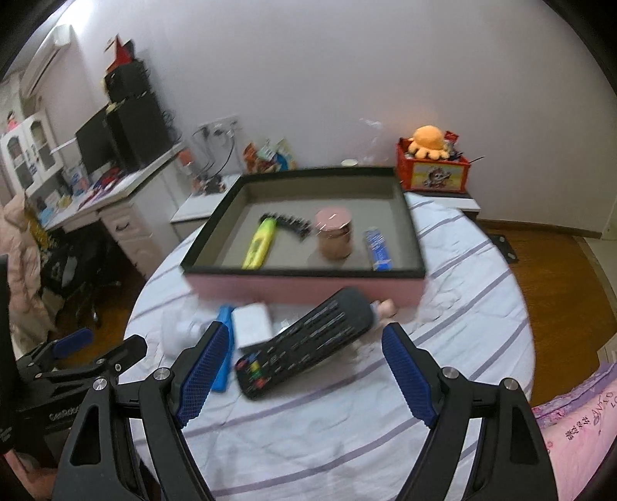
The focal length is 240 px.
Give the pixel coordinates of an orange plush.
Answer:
[428, 139]

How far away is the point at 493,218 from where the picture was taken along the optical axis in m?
1.21

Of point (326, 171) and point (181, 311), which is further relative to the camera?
point (326, 171)

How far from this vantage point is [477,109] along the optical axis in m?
0.77

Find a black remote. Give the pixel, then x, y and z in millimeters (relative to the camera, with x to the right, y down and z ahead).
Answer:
[305, 341], at (1, 65, 194)

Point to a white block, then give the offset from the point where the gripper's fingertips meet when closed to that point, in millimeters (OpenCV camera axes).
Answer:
[252,326], offset (-55, 29, 110)

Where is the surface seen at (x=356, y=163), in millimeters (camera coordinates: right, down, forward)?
(248, -473, 1039)

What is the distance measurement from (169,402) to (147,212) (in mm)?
1117

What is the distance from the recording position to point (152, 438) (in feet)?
0.14

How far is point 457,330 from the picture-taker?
0.687 feet

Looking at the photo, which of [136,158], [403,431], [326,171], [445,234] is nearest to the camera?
[403,431]

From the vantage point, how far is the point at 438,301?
0.784 feet

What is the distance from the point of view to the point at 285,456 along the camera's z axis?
15.6 centimetres

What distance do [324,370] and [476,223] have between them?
1.12 metres

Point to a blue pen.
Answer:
[221, 378]

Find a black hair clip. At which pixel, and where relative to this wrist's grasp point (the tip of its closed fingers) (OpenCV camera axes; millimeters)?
(293, 224), offset (-17, -95, 224)

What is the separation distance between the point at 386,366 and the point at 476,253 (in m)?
0.21

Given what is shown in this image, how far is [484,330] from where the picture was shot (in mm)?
199

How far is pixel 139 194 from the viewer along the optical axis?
2.756ft

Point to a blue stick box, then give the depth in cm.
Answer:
(379, 247), 28.9 cm

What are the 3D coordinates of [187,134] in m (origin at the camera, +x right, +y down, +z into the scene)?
(-0.666, -0.740, 1.099)

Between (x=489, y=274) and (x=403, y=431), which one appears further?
(x=489, y=274)

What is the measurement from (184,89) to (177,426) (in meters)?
1.42
